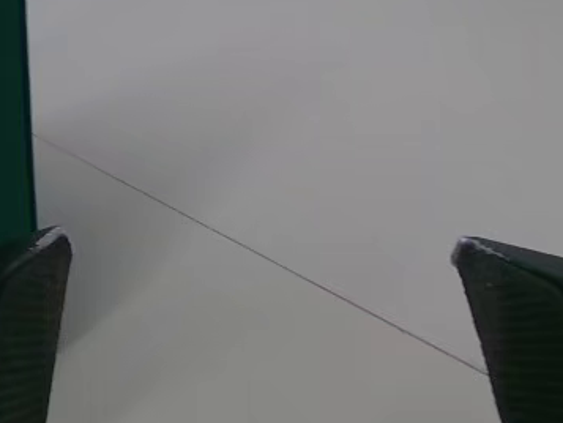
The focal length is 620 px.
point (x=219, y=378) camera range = 22.0 cm
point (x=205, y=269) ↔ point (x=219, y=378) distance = 5.5 cm
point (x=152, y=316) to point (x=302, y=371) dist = 6.5 cm
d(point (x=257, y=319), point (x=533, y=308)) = 16.5 cm
